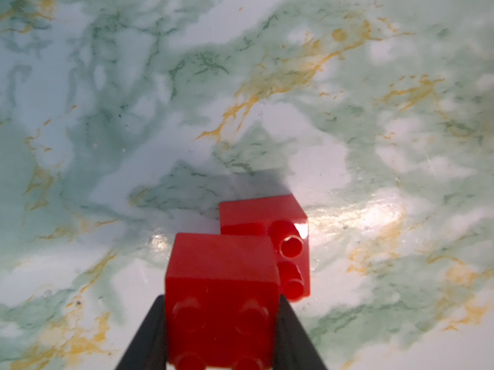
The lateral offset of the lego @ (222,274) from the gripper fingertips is 0.2 cm right.
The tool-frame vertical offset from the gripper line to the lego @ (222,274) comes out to 1.9 cm up.
